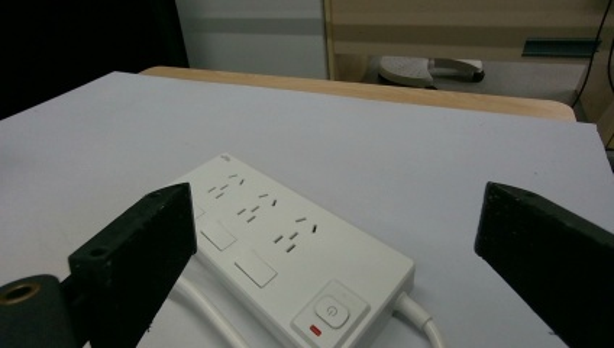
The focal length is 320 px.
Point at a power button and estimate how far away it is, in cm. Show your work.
Location: (333, 313)
Opposite edges: (319, 300), (344, 322)
Span in the image = √((344 − 319)² + (322 − 300)²) = 33 px
Actual span ≈ 1.8 cm
Distance = focal length × actual span / span in the image = 320 × 1.8 / 33 = 17.5 cm
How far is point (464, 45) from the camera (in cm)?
126.8
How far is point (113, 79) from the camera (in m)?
0.634
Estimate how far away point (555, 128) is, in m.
0.331
